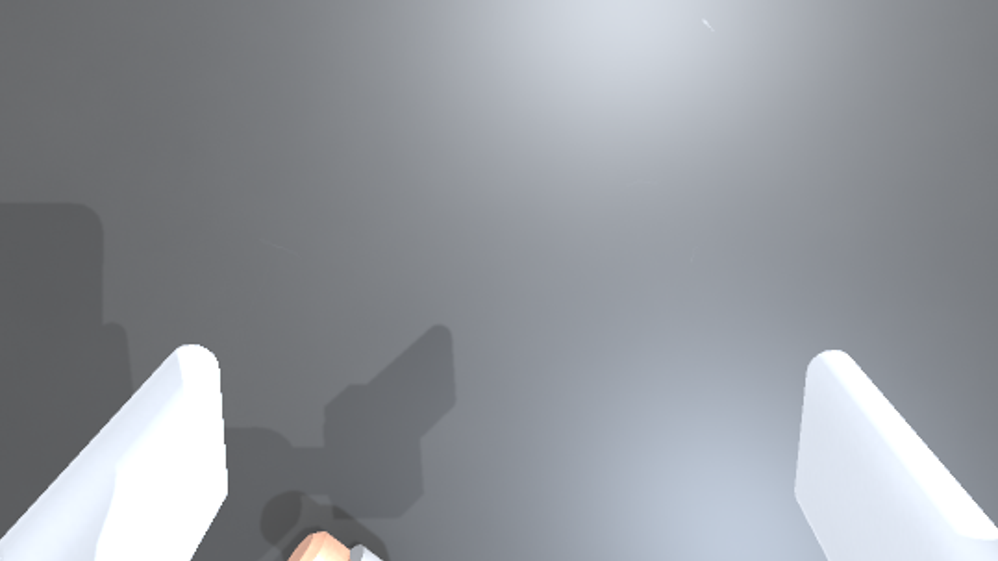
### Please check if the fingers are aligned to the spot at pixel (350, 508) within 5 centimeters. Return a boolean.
false

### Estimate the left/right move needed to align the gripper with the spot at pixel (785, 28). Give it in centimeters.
8.4 right

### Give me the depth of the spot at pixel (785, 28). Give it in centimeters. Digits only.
26.0

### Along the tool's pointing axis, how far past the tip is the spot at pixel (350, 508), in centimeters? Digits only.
11.9

